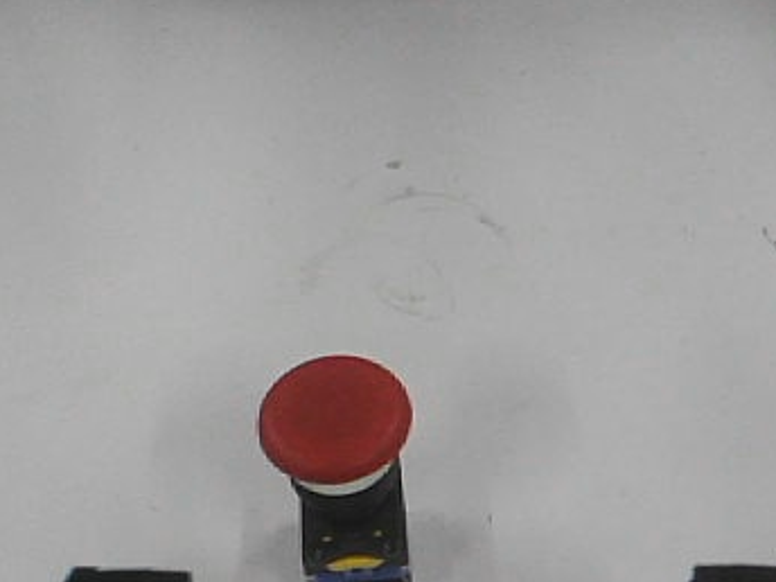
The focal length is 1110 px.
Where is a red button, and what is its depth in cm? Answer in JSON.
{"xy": [337, 418], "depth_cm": 27.4}
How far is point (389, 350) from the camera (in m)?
0.38
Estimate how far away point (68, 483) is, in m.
0.35
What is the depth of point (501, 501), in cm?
34.1
